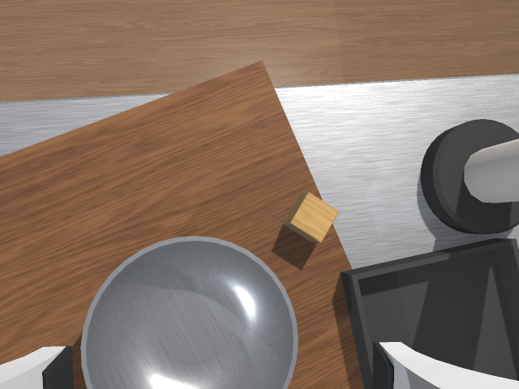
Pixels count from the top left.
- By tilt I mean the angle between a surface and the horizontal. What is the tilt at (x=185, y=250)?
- 59 degrees
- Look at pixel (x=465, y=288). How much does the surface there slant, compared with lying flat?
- 0 degrees
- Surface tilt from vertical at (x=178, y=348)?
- 90 degrees
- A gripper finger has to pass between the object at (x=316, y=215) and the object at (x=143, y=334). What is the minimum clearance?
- 3.6 centimetres
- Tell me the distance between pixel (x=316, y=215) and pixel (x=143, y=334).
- 14.7 centimetres
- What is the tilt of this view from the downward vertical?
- 9 degrees
